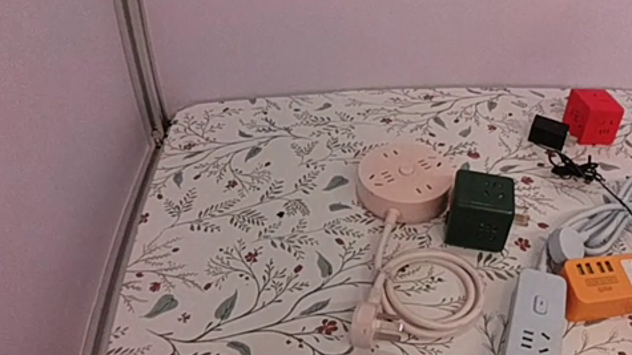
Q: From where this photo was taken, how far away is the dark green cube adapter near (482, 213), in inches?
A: 15.6 in.
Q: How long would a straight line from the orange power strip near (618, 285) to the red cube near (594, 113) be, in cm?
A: 27.2 cm.
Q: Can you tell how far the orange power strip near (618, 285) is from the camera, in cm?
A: 36.1 cm.
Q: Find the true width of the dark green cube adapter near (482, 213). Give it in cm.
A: 5.8 cm.
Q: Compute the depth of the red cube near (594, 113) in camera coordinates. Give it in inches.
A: 21.5 in.
